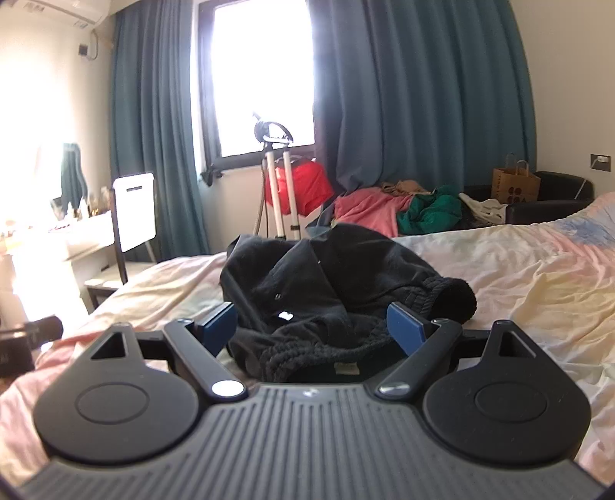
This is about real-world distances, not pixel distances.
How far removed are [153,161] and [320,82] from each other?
4.200ft

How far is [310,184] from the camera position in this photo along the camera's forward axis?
52.77 inches

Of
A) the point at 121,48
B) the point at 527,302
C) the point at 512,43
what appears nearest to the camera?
the point at 527,302

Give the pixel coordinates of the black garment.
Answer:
[346, 277]

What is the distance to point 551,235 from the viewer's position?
0.636 meters

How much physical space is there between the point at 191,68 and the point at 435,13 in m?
1.626

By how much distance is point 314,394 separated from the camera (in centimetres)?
5.6

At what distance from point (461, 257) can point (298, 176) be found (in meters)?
0.908

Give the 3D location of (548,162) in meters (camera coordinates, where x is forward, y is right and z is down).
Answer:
(1.339, 1.513, -0.527)

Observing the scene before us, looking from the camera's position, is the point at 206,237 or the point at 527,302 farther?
the point at 206,237

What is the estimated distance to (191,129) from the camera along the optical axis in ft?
5.425

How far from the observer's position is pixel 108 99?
5.440 feet

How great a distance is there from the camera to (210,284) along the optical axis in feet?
1.685

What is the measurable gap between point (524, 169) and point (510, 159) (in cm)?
13.8

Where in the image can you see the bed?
(519, 277)

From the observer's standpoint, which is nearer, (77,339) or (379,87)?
(77,339)

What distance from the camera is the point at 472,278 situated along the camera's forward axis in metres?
0.528

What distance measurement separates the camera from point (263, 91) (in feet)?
5.447

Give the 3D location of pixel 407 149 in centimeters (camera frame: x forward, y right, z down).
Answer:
(149.2, 51.7, -53.5)
